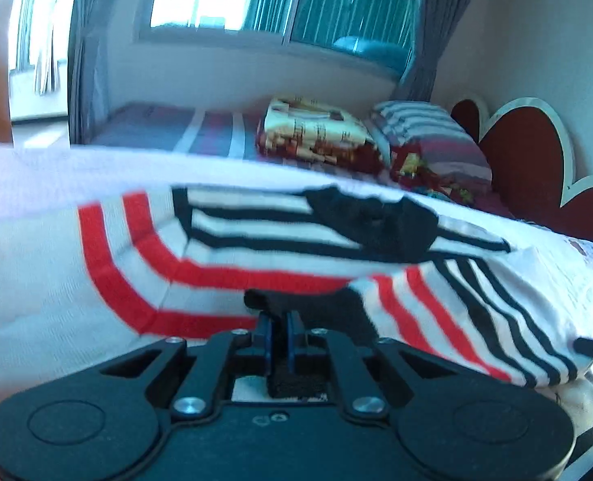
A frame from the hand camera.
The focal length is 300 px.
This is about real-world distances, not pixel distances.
What distance is there between point column 320, row 72 and point column 449, row 149?
~857 mm.
Quick check: how far is point column 302, row 287 from point column 495, row 255?
~257 mm.
Estimate the true distance between point column 432, row 211 and point column 384, row 236.
~101 mm.
Are the camera and point column 495, row 255 separated by more than 210 mm? (yes/no)
Yes.
Okay, point column 384, row 236 versus point column 160, row 335: which one's closer to the camera?
Point column 160, row 335.
